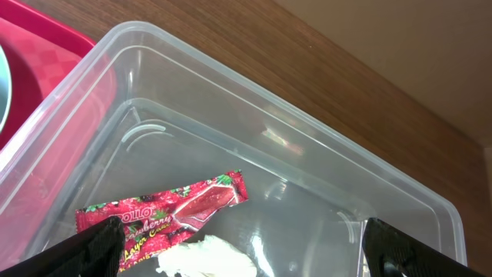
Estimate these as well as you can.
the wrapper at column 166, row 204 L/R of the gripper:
left
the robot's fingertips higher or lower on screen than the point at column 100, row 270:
higher
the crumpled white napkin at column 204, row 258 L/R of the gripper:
left
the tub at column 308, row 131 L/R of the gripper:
right
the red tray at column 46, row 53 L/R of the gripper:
left
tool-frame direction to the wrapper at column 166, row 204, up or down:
down
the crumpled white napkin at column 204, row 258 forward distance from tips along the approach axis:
6 centimeters
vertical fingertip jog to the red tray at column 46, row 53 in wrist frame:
up by 5 centimeters
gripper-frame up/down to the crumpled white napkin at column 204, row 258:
down by 9 centimeters
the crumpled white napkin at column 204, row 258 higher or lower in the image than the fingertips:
lower
